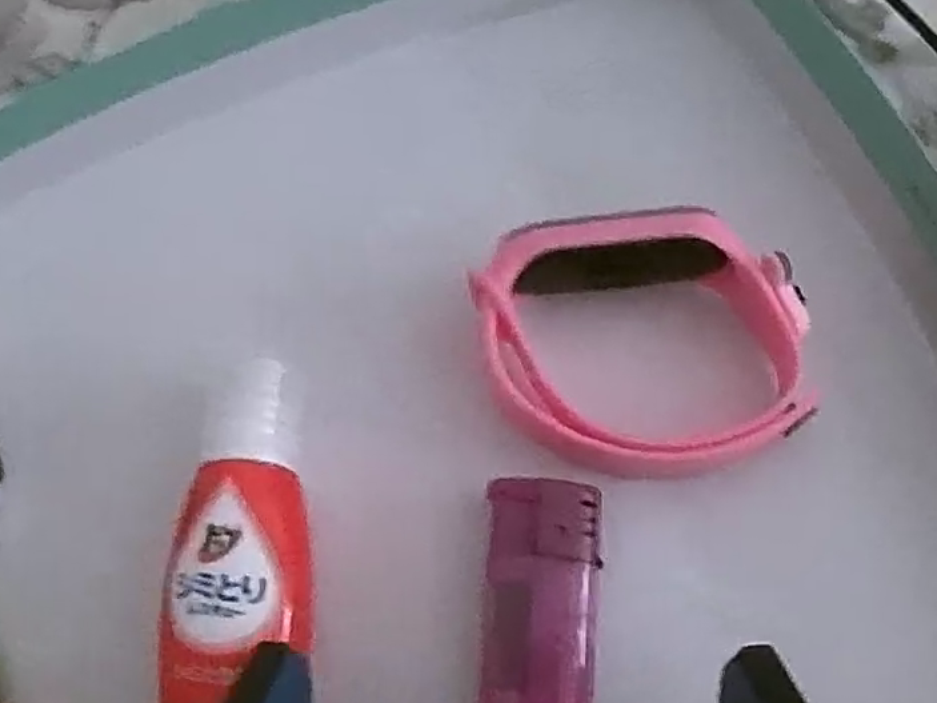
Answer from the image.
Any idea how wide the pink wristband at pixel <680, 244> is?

About 6.0 cm, judging by the image.

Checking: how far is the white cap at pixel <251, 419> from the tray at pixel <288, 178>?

Approximately 7.1 cm.

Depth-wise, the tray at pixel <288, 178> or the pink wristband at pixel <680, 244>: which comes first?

The pink wristband, I think.

